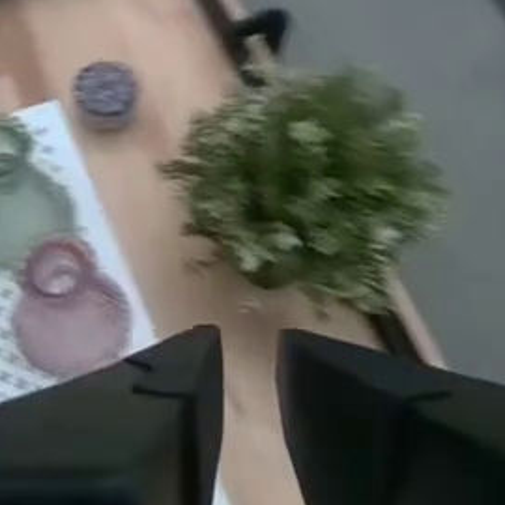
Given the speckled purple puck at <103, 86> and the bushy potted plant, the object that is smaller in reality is the speckled purple puck.
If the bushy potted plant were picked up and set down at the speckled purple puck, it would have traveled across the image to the left.
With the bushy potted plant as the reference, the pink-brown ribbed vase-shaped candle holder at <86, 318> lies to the left in the picture.
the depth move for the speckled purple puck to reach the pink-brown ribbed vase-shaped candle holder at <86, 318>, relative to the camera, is closer
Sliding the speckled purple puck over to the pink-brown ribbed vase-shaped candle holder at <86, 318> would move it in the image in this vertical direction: down.
